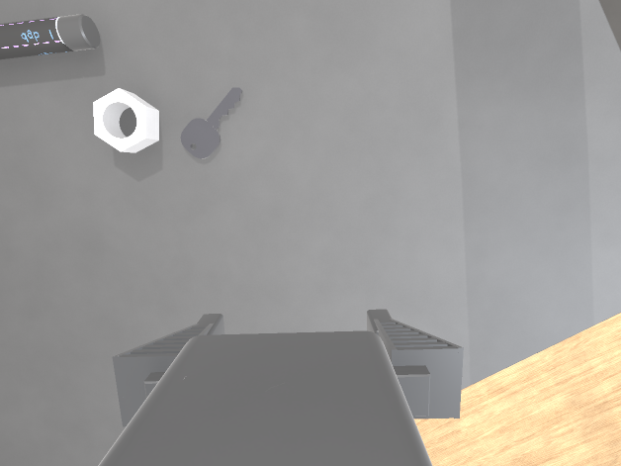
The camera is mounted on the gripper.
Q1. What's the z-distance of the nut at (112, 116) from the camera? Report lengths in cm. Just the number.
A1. 22.0

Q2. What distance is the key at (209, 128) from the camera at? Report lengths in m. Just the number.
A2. 0.223

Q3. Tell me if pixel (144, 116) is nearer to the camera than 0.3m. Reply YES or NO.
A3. YES

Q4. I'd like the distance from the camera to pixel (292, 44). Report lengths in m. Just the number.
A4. 0.215

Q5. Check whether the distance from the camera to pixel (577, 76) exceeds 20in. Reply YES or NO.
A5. NO

